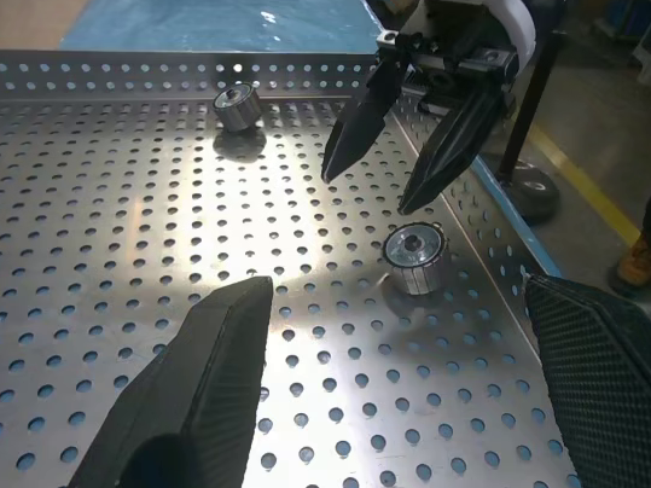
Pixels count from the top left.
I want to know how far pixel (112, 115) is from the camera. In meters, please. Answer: 0.385 m
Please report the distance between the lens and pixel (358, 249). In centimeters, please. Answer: 28.0 cm
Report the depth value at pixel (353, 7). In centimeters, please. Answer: 63.2 cm
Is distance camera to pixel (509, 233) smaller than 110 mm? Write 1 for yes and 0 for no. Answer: 0
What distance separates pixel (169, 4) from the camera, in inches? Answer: 23.3 in
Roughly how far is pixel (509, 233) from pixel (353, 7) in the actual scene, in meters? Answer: 0.489 m
